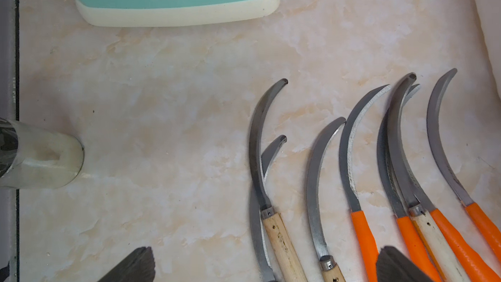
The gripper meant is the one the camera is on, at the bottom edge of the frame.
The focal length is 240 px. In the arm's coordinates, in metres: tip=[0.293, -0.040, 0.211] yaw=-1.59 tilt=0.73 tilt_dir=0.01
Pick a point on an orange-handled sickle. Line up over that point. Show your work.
Orange-handled sickle: at (364, 236)
Spot straight below the gripper: (265, 218)
Gap right in the image ~ 0.114 m
Gap up in the image ~ -0.019 m
Image right, in the arm's axes = (cos(yaw), sin(yaw)) = (cos(-1.59), sin(-1.59)) = (-0.019, -1.000)
Image up, in the arm's axes = (-sin(yaw), cos(yaw)) = (1.000, -0.019)
Move = gap right * image right + gap up * image up = 0.114 * (-0.019, -1.000) + (-0.019) * (1.000, -0.019) = (-0.021, -0.114) m
New position = tip + move = (0.293, -0.040) + (-0.021, -0.114) = (0.272, -0.154) m
Length of the move = sqrt((-0.021)**2 + (-0.114)**2) = 0.116 m
Lined up before moving (within 0.02 m)? 0.116 >= 0.02, so no
